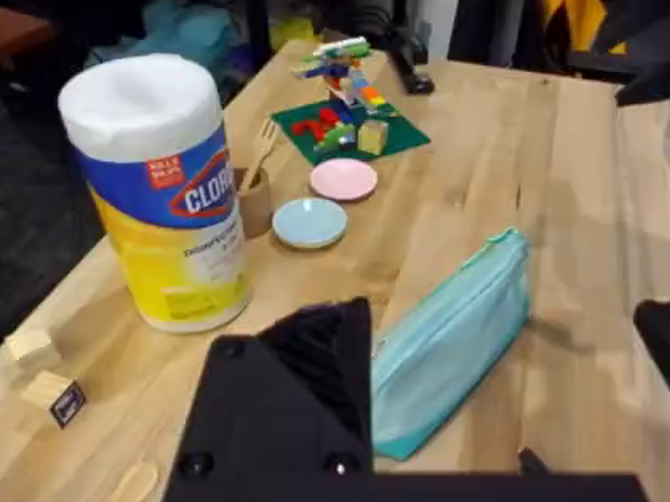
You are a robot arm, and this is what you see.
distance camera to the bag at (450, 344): 41.4 cm.
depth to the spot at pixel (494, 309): 45.4 cm.
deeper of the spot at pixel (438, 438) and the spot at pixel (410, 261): The spot at pixel (410, 261).
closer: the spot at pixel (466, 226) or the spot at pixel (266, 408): The spot at pixel (266, 408).
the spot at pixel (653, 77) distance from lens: 31.2 cm.
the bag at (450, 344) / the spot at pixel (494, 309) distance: 6.3 cm.
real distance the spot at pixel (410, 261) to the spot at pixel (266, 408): 48.8 cm.
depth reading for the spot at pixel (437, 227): 63.5 cm.
